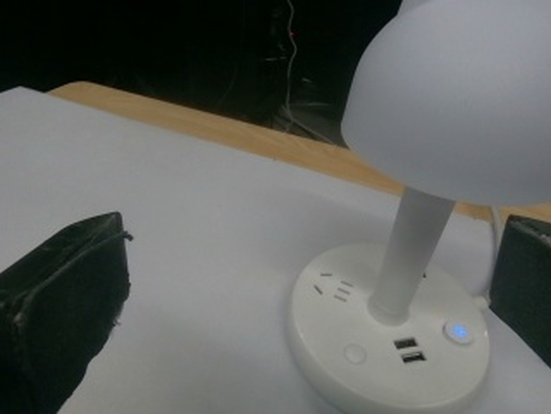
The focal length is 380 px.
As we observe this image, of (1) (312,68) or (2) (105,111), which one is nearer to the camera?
(2) (105,111)

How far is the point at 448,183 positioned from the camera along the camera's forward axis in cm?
12.4

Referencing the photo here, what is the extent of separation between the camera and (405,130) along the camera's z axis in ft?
0.41

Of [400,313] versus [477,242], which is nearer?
[400,313]

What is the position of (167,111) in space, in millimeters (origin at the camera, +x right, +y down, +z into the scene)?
(-151, -134, 523)

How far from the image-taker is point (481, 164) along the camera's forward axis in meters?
0.12

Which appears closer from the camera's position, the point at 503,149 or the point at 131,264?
the point at 503,149

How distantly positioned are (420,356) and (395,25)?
0.17m

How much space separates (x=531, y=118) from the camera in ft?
0.37

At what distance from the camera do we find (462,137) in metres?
0.12

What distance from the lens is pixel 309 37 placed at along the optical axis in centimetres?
183.2

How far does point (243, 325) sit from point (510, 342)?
17.7 centimetres

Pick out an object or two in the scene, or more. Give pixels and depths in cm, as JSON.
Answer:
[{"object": "straight stem", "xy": [412, 254], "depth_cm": 18.6}, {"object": "plain round button", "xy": [353, 354], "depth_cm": 20.2}]

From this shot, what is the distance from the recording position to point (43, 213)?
1.048 ft

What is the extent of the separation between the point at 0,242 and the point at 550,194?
350 mm

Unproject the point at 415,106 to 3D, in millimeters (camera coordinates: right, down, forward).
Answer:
(45, -33, 122)

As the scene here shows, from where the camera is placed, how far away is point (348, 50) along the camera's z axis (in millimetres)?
1889

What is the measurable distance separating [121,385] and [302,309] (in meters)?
0.11
